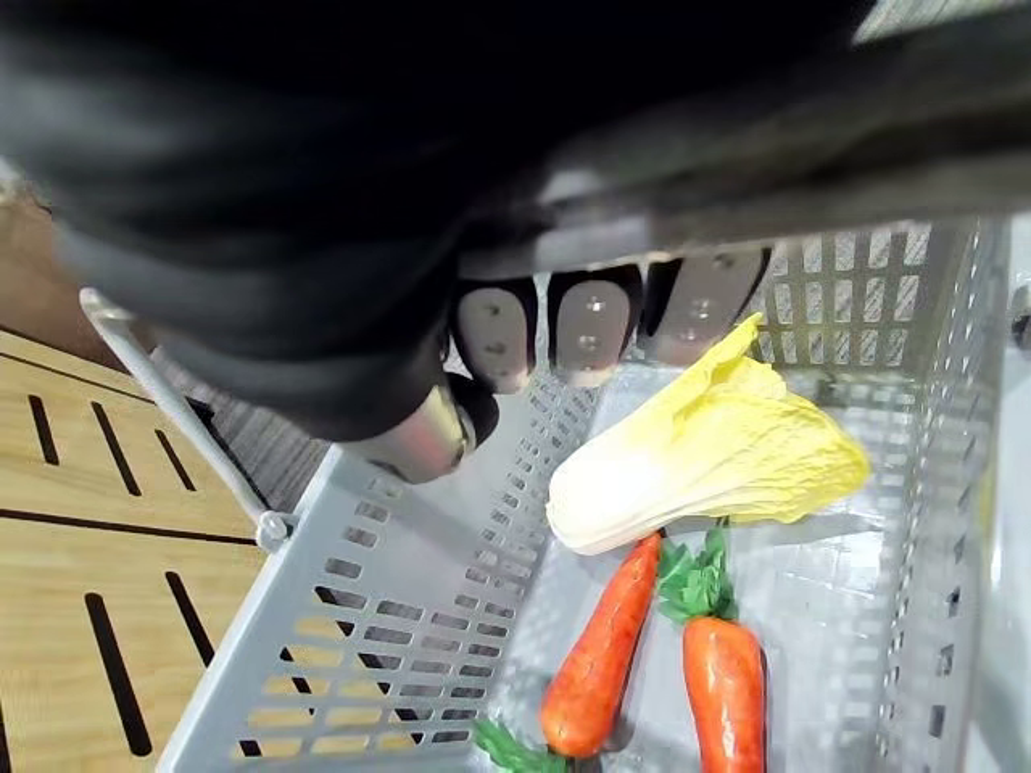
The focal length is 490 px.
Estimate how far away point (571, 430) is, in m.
0.367
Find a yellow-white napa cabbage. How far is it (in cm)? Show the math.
Pixel: (709, 458)
Endpoints: (619, 546), (807, 400)
Size in the image = sqrt((807 - 619)**2 + (546 - 400)**2) = 238 px
Real size ~ 13.6 cm
Depth = focal length * real size / size in the image = 490 * 13.6 / 238 = 28.0 cm
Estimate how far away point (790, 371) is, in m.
0.311
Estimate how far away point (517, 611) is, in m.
0.339
